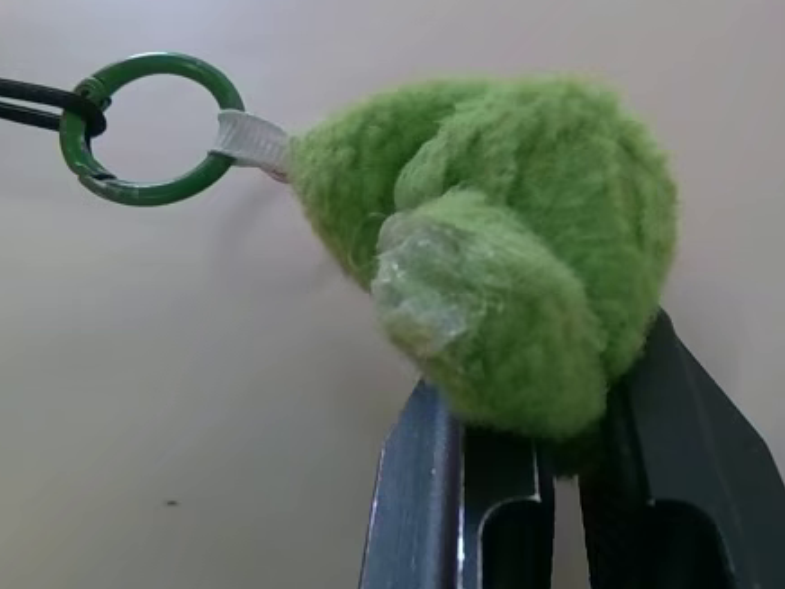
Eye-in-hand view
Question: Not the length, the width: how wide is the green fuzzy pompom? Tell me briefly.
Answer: 33 millimeters wide.

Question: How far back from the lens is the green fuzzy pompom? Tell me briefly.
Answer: Depth: 63 millimeters.

